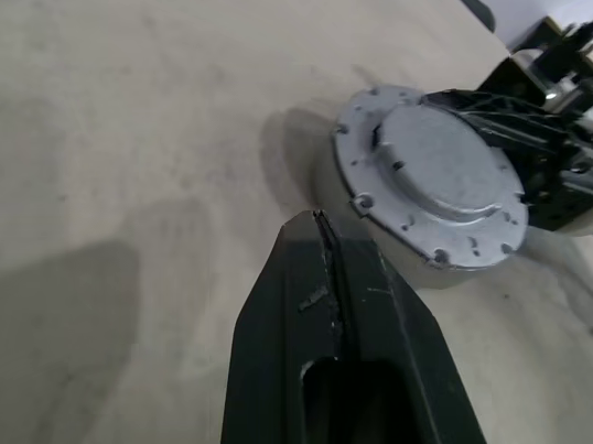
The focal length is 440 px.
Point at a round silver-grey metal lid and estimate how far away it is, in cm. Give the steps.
Position in the image: (420, 173)
Edges: (339, 119), (520, 241)
Size in the image = sqrt((520 - 339)^2 + (241 - 119)^2) = 218 px
True size ≈ 9.6 cm
Depth = focal length * true size / size in the image = 440 * 9.6 / 218 = 19.4 cm
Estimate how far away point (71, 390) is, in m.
0.109
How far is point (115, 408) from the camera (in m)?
0.112
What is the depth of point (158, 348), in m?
0.127
